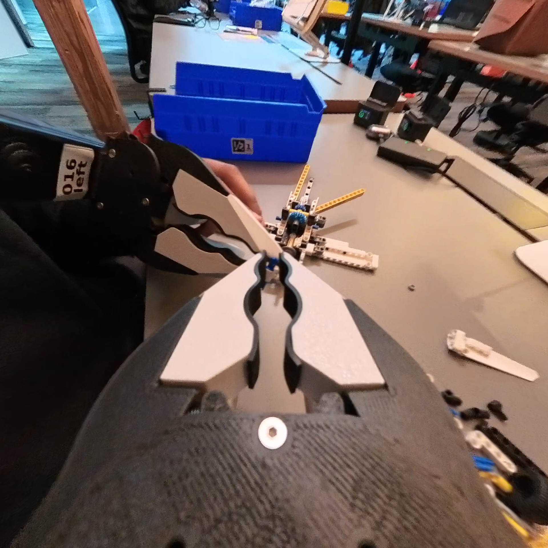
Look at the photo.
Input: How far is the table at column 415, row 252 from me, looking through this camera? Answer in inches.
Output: 13.4 inches.
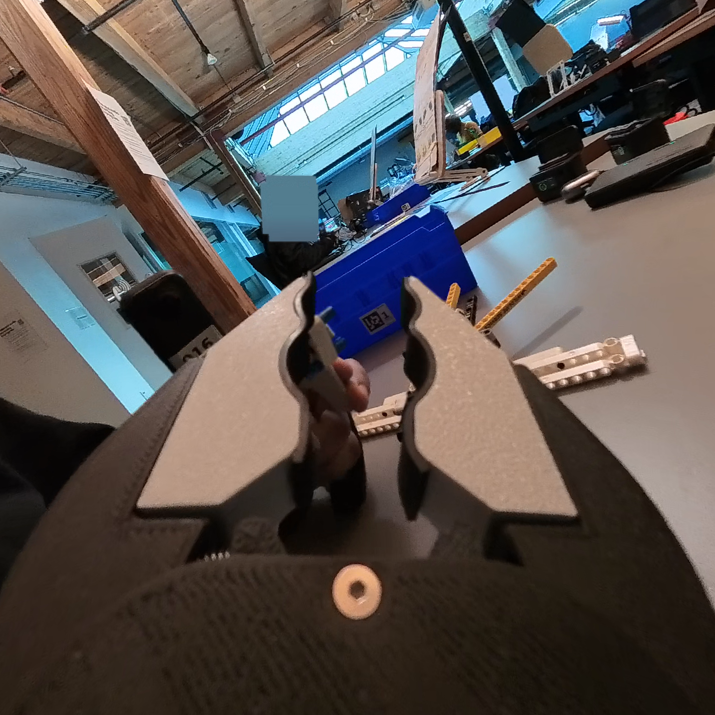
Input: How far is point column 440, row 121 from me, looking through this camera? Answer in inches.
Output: 42.0 inches.
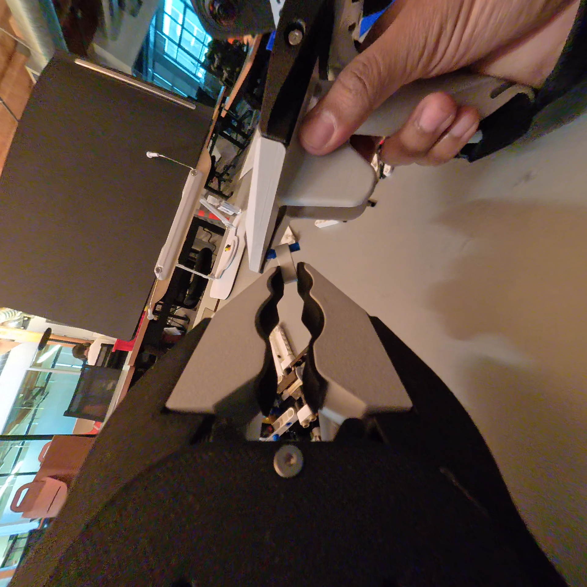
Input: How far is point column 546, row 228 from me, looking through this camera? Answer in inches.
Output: 5.1 inches.
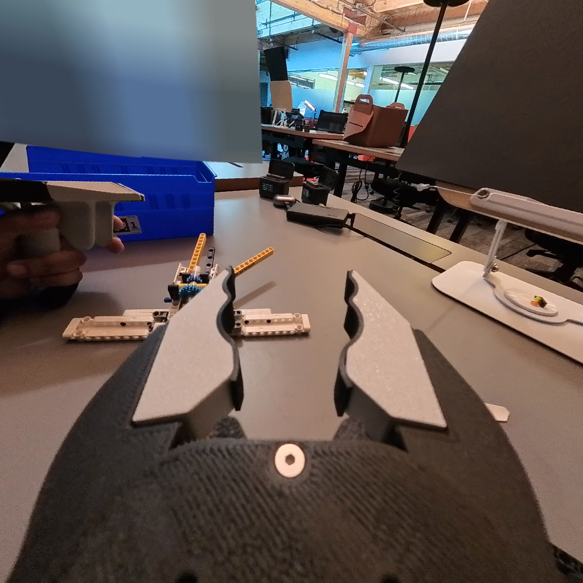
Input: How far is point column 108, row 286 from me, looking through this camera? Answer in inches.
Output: 11.8 inches.
